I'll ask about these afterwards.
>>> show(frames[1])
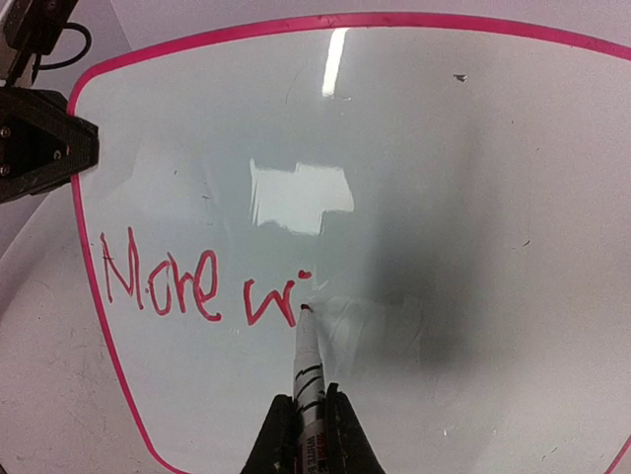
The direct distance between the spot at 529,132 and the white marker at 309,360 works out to 115 mm.
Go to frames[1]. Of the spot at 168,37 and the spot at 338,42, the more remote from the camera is the spot at 168,37.
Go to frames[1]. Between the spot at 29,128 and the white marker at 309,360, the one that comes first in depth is the white marker at 309,360.
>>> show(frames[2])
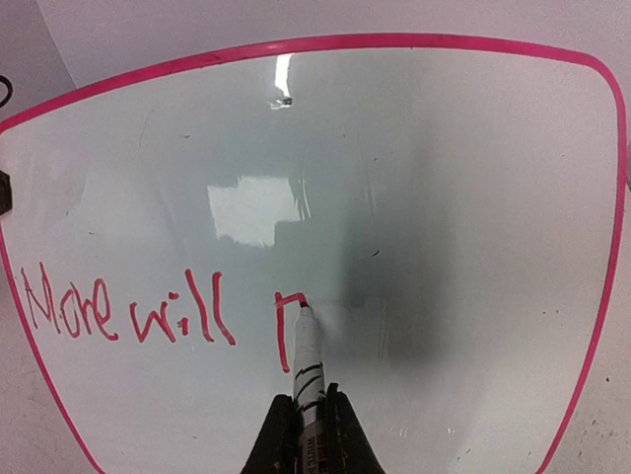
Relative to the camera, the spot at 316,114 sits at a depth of 123 mm.
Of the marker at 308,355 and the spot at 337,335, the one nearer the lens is the marker at 308,355.
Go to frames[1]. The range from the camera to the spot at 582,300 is 115 mm.
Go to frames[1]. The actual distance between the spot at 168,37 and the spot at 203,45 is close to 642 mm.
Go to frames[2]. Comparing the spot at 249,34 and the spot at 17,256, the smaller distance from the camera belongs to the spot at 17,256.
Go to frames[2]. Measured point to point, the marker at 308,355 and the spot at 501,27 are 488 mm apart.
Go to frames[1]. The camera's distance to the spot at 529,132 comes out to 105 mm.
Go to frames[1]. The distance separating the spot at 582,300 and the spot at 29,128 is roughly 300 mm.
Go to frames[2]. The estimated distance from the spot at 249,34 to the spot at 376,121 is 472 mm.
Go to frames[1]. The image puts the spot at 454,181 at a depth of 117 mm.
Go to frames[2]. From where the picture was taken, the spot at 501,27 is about 354 mm away.
